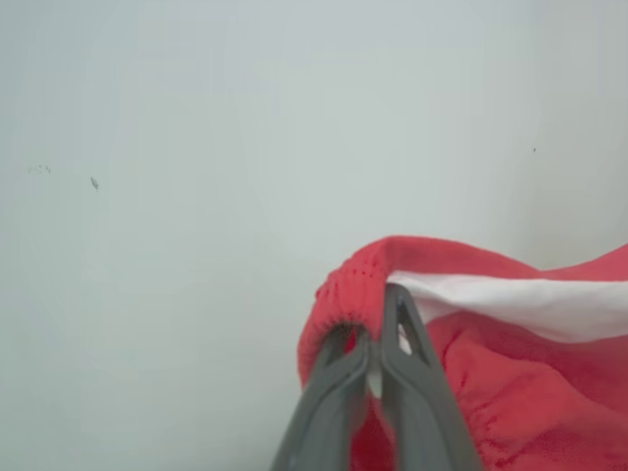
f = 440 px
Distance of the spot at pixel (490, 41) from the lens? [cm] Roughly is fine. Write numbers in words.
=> fifty-three centimetres
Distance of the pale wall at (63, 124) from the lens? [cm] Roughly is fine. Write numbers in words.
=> thirty-five centimetres
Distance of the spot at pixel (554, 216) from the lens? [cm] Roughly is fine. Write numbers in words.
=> sixty-five centimetres
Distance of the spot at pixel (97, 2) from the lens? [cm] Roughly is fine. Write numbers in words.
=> thirty-five centimetres
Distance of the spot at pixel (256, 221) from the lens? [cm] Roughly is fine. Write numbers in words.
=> forty-three centimetres
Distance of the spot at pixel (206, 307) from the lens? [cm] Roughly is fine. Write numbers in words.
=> forty-two centimetres
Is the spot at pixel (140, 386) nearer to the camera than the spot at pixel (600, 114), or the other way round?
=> the spot at pixel (140, 386)
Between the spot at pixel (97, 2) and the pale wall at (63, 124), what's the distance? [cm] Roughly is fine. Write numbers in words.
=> nine centimetres
